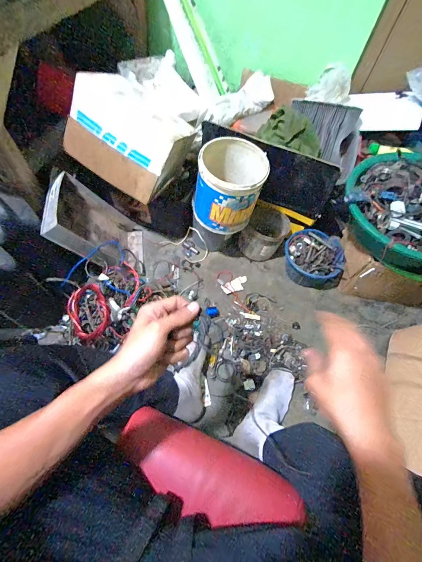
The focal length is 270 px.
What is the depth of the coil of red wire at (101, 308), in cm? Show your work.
Endpoints: (88, 283), (88, 343)
Physical size ≈ 16.3 cm
Apparent size = 343 − 283 = 60 px
Distance = focal length × physical size ÷ apparent size = 270 × 16.3 ÷ 60 = 73.3 cm
